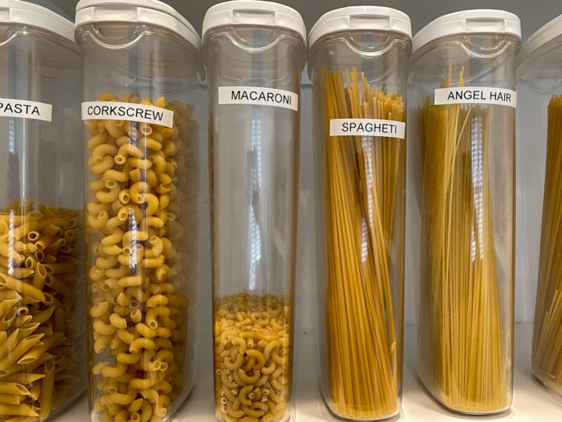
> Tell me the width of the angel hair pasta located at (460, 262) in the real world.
5.5 centimetres
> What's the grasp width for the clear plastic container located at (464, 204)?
7.8 centimetres
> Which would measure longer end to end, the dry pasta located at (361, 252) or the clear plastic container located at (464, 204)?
the clear plastic container
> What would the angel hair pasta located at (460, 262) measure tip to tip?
25.8 centimetres
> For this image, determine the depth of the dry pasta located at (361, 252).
45.4 centimetres
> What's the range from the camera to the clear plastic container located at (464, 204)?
46.6 centimetres
